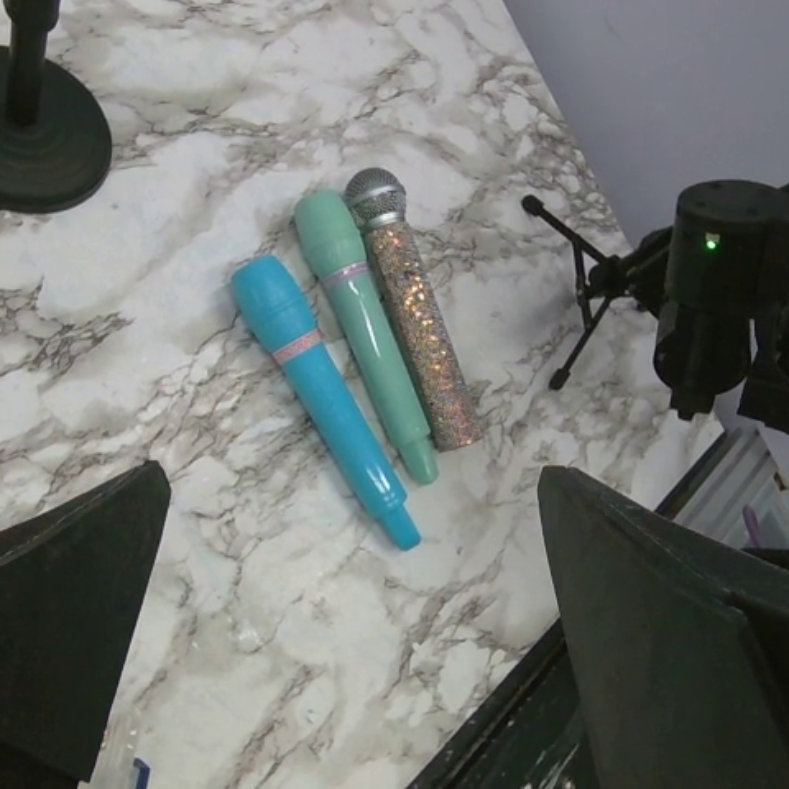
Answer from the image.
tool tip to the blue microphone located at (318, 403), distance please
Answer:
Around 307 millimeters to the blue microphone located at (318, 403).
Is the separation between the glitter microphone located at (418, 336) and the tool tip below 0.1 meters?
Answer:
no
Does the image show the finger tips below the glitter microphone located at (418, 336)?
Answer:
Yes.
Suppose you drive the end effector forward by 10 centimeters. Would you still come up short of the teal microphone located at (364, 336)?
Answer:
yes
